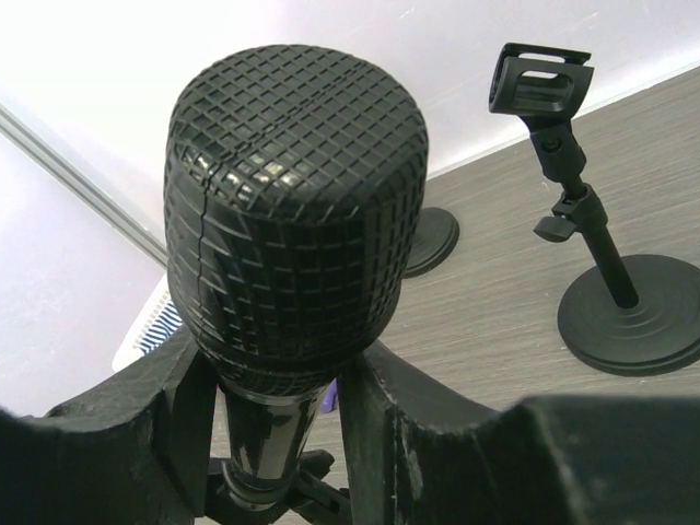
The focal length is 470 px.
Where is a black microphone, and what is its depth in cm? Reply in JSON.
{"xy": [299, 147], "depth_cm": 7.1}
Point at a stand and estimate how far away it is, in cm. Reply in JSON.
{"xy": [643, 305], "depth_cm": 36.6}
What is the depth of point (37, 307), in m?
0.831
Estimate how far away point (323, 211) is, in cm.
6.7
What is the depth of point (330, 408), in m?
0.530
